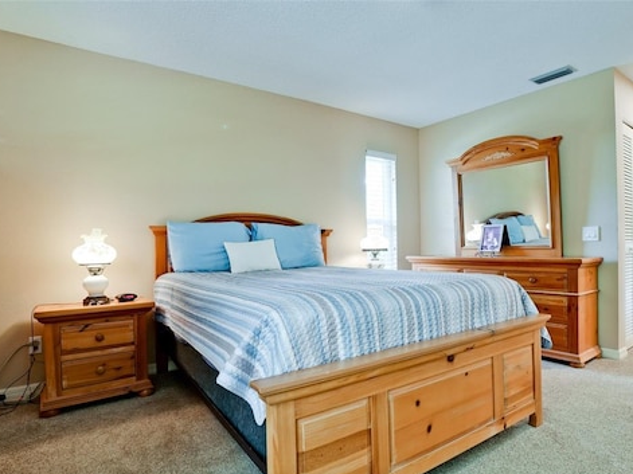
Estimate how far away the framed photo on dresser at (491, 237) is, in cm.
403.9
